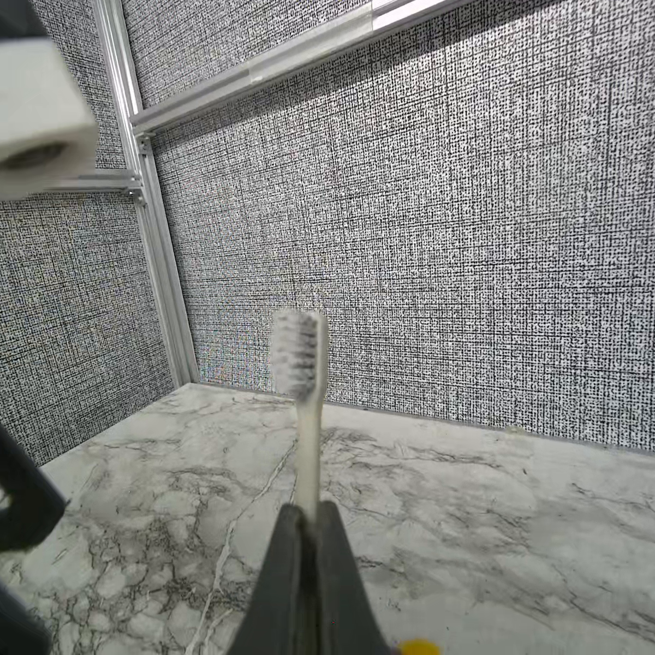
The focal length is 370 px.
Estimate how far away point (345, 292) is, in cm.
54.6
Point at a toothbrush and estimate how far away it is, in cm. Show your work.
Pixel: (302, 323)
Endpoints: (296, 504), (300, 311)
Span in pixels = sqrt((300 - 296)**2 + (504 - 311)**2) = 193 px
Real span ~ 4.1 cm
Depth = focal length * real span / span in pixels = 370 * 4.1 / 193 = 7.9 cm
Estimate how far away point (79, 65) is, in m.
0.609
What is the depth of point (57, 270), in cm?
59.4
